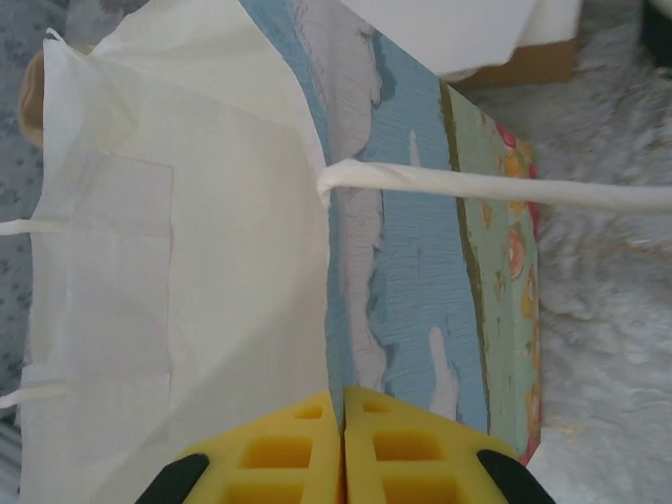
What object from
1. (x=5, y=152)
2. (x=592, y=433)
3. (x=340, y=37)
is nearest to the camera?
(x=340, y=37)

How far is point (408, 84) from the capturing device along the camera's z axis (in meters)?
0.134

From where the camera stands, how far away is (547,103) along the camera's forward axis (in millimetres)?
314

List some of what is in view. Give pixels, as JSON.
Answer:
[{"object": "white cord handle", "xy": [473, 191]}, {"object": "paper bag", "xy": [190, 264]}]

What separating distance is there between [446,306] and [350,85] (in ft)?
0.275

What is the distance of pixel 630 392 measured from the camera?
0.901 feet

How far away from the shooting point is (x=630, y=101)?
0.945 feet

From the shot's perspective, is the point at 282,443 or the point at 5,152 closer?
the point at 282,443

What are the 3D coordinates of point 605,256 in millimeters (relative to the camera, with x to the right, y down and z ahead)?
(190, 3, 288)

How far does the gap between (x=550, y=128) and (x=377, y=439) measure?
314mm

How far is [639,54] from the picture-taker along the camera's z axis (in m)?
0.287

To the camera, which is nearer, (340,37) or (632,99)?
(340,37)

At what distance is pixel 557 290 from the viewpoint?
301 mm

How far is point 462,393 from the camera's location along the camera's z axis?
157 millimetres

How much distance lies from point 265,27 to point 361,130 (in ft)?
0.114

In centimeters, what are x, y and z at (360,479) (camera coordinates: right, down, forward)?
(0.3, 3.2, 5.7)

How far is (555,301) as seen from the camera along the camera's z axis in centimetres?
30.0

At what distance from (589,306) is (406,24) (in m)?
0.256
